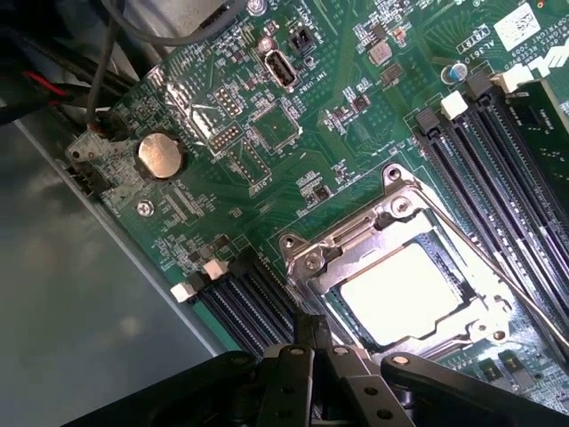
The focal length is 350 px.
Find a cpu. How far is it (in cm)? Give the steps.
Position in the image: (401, 293)
Endpoints: (363, 325), (438, 269)
Size in the image = sqrt((438 - 363)^2 + (325 - 269)^2) = 94 px
Real size: about 4.2 cm
Depth = focal length * real size / size in the image = 350 * 4.2 / 94 = 15.6 cm
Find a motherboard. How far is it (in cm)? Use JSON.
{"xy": [292, 107], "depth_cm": 14.8}
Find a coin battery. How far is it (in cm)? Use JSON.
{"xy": [160, 157], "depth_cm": 15.5}
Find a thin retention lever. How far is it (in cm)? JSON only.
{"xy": [503, 272], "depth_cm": 15.5}
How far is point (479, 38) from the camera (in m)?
0.133
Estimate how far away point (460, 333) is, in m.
0.165
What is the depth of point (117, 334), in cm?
17.9
